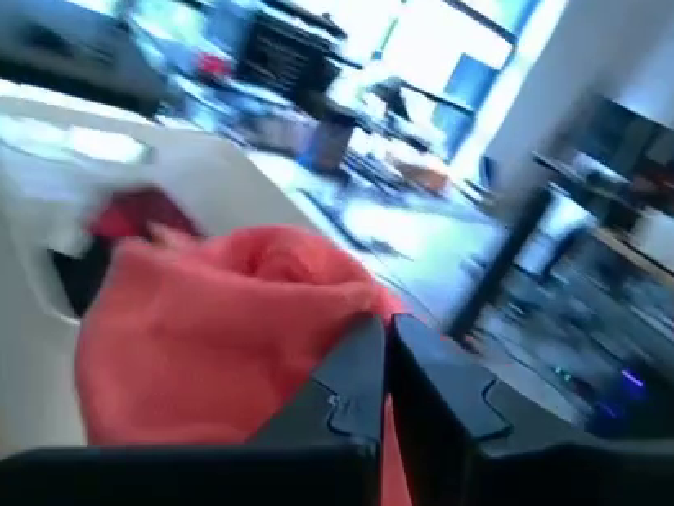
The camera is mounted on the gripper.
Question: Is the surface at (185, 325) more than 0.2 m from where the picture was taken?
A) No B) Yes
Answer: A) No

Question: Looking at this photo, would you say the surface at (427, 198) is nearer to the camera than the surface at (25, 382)?
A) No B) Yes
Answer: A) No

Question: Need to know the nearer one: the surface at (666, 429) or the surface at (166, 496).
A) the surface at (666, 429) B) the surface at (166, 496)
Answer: B) the surface at (166, 496)

Question: What's nearer the camera in this picture, the surface at (530, 133) or the surface at (622, 341)?
A) the surface at (622, 341) B) the surface at (530, 133)
Answer: A) the surface at (622, 341)

Question: Length of the straight line joining the surface at (666, 429) and the surface at (427, 198)?
A) 2.50 m B) 1.32 m
Answer: A) 2.50 m

Question: how far is it the surface at (622, 341) to the surface at (530, 133)
A) 3.22 m B) 1.92 m
Answer: B) 1.92 m

